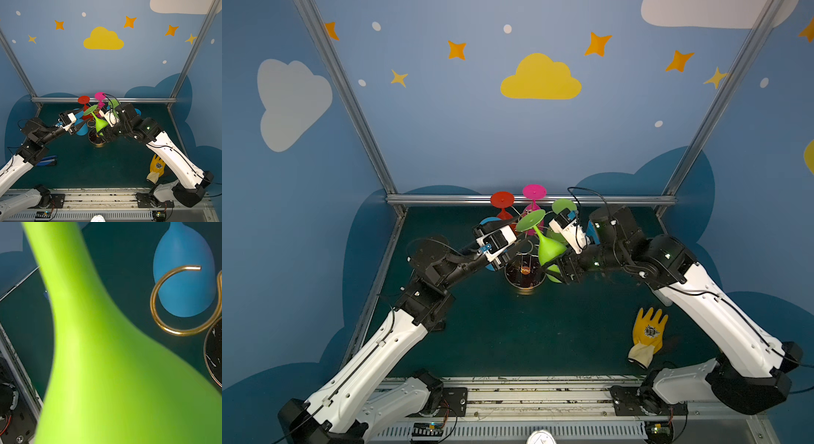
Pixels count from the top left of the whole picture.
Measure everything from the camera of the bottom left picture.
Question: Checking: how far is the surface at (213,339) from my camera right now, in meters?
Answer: 0.418 metres.

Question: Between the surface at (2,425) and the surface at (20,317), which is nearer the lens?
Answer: The surface at (2,425).

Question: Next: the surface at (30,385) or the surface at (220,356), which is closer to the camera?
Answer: The surface at (220,356).

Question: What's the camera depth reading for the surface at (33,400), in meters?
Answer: 0.543 metres.

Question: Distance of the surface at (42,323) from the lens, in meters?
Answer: 0.610 metres.

